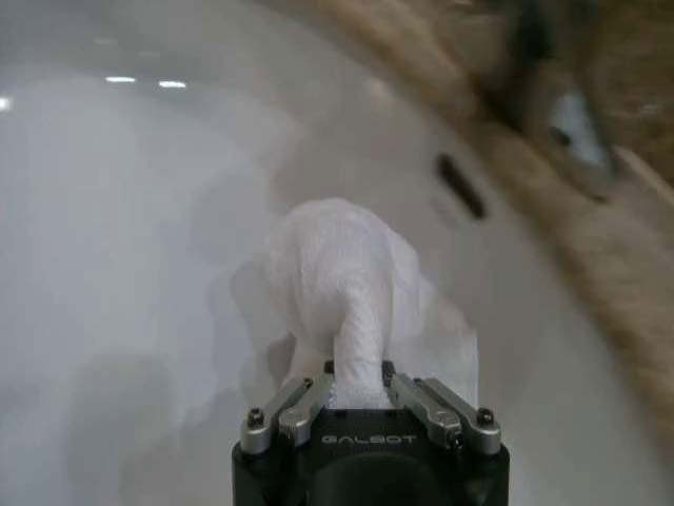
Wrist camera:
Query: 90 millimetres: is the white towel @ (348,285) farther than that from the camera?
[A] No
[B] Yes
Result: B
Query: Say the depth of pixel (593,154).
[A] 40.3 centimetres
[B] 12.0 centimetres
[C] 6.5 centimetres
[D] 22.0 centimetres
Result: D
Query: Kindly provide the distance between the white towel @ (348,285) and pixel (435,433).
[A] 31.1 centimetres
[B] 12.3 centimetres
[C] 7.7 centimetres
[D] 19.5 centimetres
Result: C
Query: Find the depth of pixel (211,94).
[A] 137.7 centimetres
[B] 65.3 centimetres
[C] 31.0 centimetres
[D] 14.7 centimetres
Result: C
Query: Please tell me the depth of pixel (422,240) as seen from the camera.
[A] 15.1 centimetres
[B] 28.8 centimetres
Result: B
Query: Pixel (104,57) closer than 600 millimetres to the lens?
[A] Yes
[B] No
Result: A
